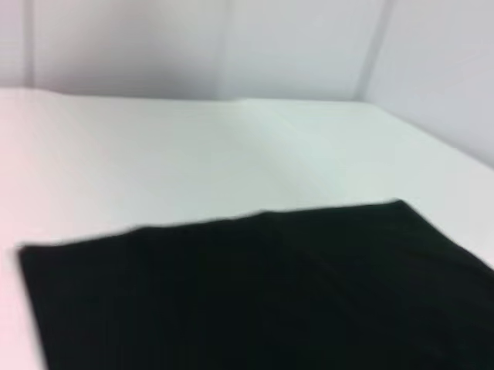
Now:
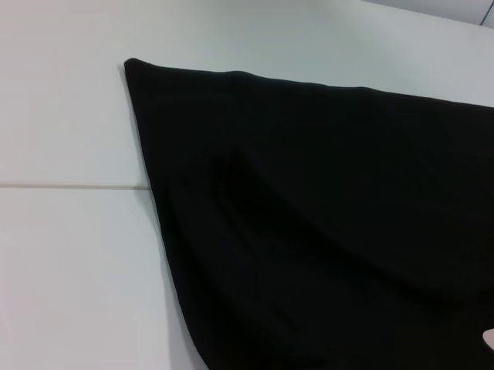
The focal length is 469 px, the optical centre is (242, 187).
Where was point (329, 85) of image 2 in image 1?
[232, 219]
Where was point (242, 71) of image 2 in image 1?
[145, 226]
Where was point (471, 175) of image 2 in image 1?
[373, 297]
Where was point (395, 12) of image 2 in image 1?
[284, 107]
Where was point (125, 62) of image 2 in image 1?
[18, 250]
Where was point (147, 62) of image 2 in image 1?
[41, 237]
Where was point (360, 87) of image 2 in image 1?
[262, 213]
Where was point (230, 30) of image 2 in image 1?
[127, 170]
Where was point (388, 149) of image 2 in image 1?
[295, 286]
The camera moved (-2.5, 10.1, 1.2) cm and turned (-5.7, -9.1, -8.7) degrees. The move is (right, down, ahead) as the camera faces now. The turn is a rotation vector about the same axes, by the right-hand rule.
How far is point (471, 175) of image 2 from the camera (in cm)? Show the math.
In image 1: (373, 297)
Lens distortion: small
Corrected for the turn = (373, 297) rotated by (5.7, 9.1, 8.7) degrees = (438, 278)
Parallax in y = 278 - 175 = 103 px
Pixels from centre = 278 - 187 = 91 px
Depth = (focal length * move down - pixels from centre * move ahead) / parallax = (469 * 10.1 - 91 * 1.2) / 103 = (4736.9 - 109.2) / 103 = 4627.7 / 103 = 44.9 cm
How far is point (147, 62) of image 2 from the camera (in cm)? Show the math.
In image 1: (41, 237)
Lens distortion: small
Corrected for the turn = (41, 237) rotated by (5.7, 9.1, 8.7) degrees = (123, 165)
Parallax in y = 165 - 62 = 103 px
Pixels from centre = 165 - 187 = -22 px
Depth = (focal length * move down - pixels from centre * move ahead) / parallax = (469 * 10.1 - (-22) * 1.2) / 103 = (4736.9 - (-26.4)) / 103 = 4763.3 / 103 = 46.2 cm
